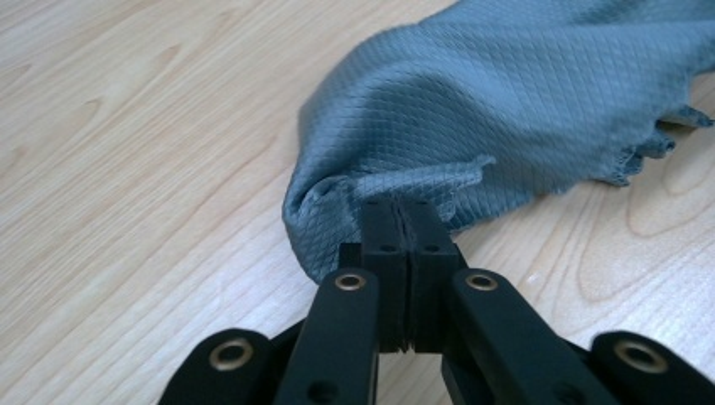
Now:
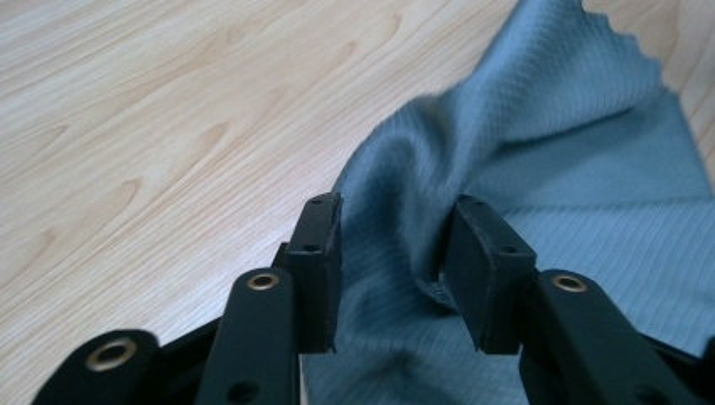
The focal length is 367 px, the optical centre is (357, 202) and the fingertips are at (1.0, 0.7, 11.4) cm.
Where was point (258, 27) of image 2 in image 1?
out of view
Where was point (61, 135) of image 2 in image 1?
[26, 73]
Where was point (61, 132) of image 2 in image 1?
[26, 70]
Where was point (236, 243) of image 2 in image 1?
[191, 135]
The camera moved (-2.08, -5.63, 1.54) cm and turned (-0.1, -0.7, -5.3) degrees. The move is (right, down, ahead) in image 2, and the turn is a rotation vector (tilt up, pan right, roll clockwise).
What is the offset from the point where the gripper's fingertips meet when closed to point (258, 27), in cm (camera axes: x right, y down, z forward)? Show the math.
Same point in image 1: out of view, so can't triangulate
Estimated depth: about 22.2 cm
Right of the camera = (x - centre x) * depth / focal length = (258 - 357) * 22.2 / 367 = -6.0 cm
Down from the camera = (y - centre y) * depth / focal length = (27 - 202) * 22.2 / 367 = -10.6 cm
Offset = (right, down, depth) - fingertips = (-6.0, -10.6, 22.2) - (1.0, 0.7, 11.4) = (-7.0, -11.3, 10.8) cm
Between the fingers? no
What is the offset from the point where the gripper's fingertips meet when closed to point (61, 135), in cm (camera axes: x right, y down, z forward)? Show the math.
Same point in image 1: (26, 73)
Lens distortion: small
With the camera's turn undone = (26, 73) rotated by (0.1, 0.7, 5.3) degrees = (47, 44)
Disparity in y = 44 - 135 = -91 px
Pixels from centre = 44 - 202 = -158 px
Depth = (focal length * move down - pixels from centre * move ahead) / disparity = (367 * (-5.63) - (-158) * 1.54) / (-91) = (-2066.21 - (-243.32)) / (-91) = -1822.89 / (-91) = 20.0 cm
Right of the camera: about -16.3 cm
Down from the camera: about -3.7 cm
Offset = (right, down, depth) - fingertips = (-16.3, -3.7, 20.0) - (1.0, 0.7, 11.4) = (-17.3, -4.4, 8.6) cm
Between the fingers? no
